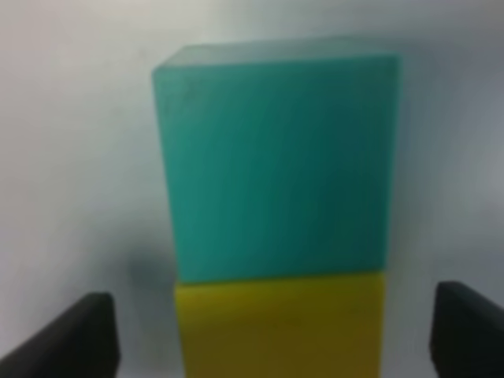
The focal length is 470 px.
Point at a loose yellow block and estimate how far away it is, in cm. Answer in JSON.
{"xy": [279, 326], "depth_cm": 10.0}
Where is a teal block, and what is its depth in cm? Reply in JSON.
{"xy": [276, 157], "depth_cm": 8.7}
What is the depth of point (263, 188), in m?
0.089
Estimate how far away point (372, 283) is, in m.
0.097
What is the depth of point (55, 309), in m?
0.135
